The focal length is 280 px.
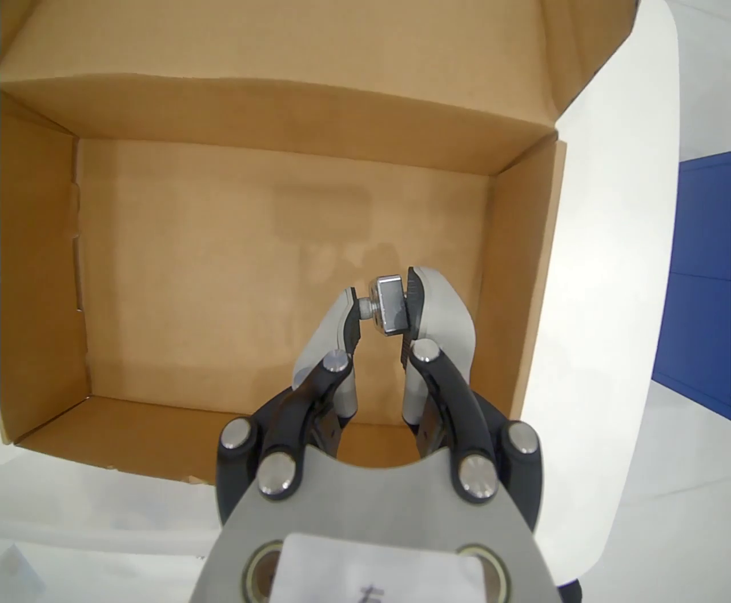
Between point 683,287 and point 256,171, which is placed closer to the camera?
point 256,171

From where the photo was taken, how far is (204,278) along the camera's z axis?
0.640 feet

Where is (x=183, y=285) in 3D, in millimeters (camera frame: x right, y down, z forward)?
(-144, -3, 195)

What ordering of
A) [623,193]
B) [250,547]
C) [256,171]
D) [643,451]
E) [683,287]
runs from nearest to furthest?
[250,547]
[256,171]
[623,193]
[683,287]
[643,451]

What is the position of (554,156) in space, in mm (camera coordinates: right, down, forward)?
(90, -68, 140)

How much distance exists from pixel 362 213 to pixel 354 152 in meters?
0.040

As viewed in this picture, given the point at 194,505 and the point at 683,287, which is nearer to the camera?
the point at 194,505

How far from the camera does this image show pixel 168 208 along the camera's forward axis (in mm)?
186

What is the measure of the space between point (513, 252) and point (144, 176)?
257 millimetres

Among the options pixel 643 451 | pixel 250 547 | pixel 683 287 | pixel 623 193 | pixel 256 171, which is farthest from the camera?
pixel 643 451

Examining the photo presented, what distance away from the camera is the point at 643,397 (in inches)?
9.60

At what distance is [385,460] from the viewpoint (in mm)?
186

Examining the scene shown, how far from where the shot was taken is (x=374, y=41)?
127 mm

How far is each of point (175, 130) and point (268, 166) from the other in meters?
0.063

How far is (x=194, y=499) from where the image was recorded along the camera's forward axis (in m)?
0.229

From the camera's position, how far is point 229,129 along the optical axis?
0.542 ft

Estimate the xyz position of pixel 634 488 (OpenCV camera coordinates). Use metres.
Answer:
(1.088, 0.853, 1.092)

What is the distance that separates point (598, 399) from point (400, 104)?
11.21 inches

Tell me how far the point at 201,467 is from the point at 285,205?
17.9 cm

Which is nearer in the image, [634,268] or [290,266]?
[290,266]

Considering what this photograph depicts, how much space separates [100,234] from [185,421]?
0.498ft

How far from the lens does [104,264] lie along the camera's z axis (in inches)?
7.37

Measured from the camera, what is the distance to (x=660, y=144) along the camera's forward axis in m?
0.208
